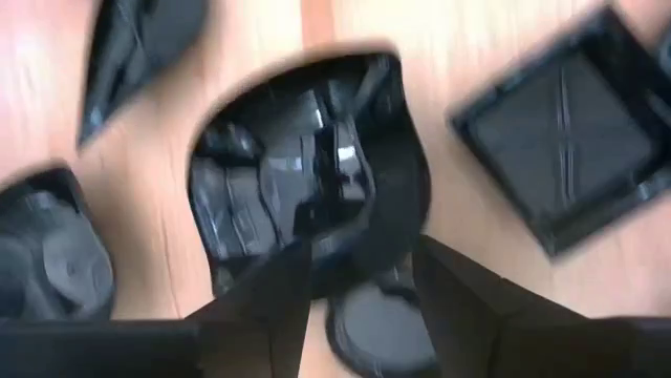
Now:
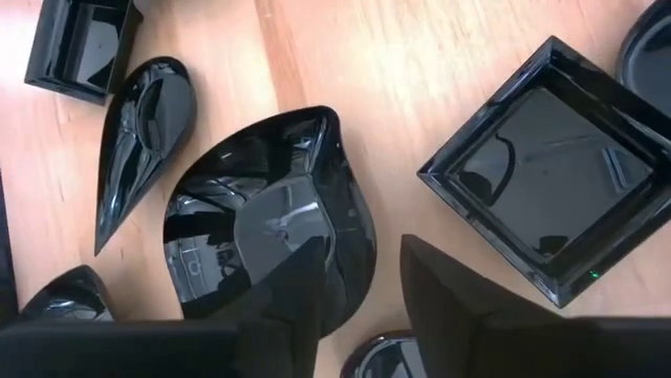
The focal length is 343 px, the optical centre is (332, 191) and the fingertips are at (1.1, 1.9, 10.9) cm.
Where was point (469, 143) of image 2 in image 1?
[499, 97]
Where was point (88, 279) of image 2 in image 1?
[66, 179]
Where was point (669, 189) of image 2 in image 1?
[667, 167]
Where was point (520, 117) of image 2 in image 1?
[556, 77]
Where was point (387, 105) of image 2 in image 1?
[418, 48]
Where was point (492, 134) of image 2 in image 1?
[523, 91]
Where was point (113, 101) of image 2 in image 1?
out of view
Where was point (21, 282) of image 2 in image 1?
out of view
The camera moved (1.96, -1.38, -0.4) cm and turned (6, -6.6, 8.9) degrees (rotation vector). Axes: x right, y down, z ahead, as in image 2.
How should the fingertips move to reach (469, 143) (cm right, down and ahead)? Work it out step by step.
In image 1: (499, 97)
Lens distortion: small
Corrected for the turn = (499, 97) rotated by (-6, 6.6, -8.9) degrees = (530, 102)
Shift in x = 530 - 469 = 61 px
Pixels from centre = 530 - 332 = 198 px
Depth = (focal length * move right - pixels from centre * move ahead) / shift = (343 * 1.96 - 198 * (-0.4)) / 61 = (672.28 - (-79.2)) / 61 = 751.48 / 61 = 12.3 cm
Right of the camera = (x - centre x) * depth / focal length = (469 - 332) * 12.3 / 343 = 4.9 cm
Down from the camera = (y - centre y) * depth / focal length = (143 - 191) * 12.3 / 343 = -1.7 cm
From the fingertips = (right, down, depth) - fingertips = (4.9, -1.7, 12.3) - (1.1, 1.9, 10.9) = (3.8, -3.6, 1.4) cm
If I closed now, would that point be between the fingertips? no
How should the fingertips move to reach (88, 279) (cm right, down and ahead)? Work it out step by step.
In image 1: (66, 179)
Lens distortion: small
Corrected for the turn = (66, 179) rotated by (-6, 6.6, -8.9) degrees = (126, 250)
Shift in x = 126 - 88 = 38 px
Pixels from centre = 126 - 332 = -206 px
Depth = (focal length * move right - pixels from centre * move ahead) / shift = (343 * 1.96 - (-206) * (-0.4)) / 38 = (672.28 - 82.4) / 38 = 589.88 / 38 = 15.5 cm
Right of the camera ~ -11.2 cm
Down from the camera ~ 4.0 cm
From the fingertips = (right, down, depth) - fingertips = (-11.2, 4.0, 15.5) - (1.1, 1.9, 10.9) = (-12.3, 2.1, 4.6) cm
If I closed now, would that point be between the fingertips? no
